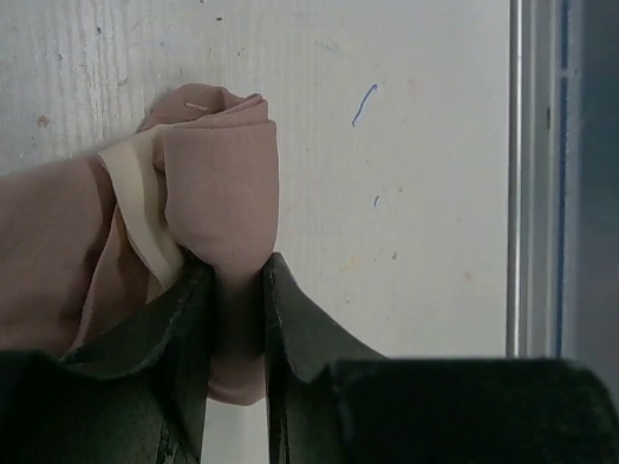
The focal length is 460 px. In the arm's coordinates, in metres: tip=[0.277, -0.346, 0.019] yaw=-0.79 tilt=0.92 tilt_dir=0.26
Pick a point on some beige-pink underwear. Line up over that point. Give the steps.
Beige-pink underwear: at (216, 181)
Where the gripper would land: (217, 251)
Offset right in the image ≈ -0.016 m
Offset up in the image ≈ 0.028 m
Image right, in the arm's axes = (cos(yaw), sin(yaw)) = (cos(-0.79), sin(-0.79)) = (0.704, -0.710)
Image up, in the arm's axes = (-sin(yaw), cos(yaw)) = (0.710, 0.704)
Move = offset right × image right + offset up × image up = -0.016 × (0.704, -0.710) + 0.028 × (0.710, 0.704) = (0.009, 0.031) m
Goal = tip + move = (0.277, -0.346) + (0.009, 0.031) = (0.286, -0.315) m
Distance to move = √(0.009² + 0.031²) = 0.032 m
Lined up already (within 0.02 m)? 0.032 ≥ 0.02, so no
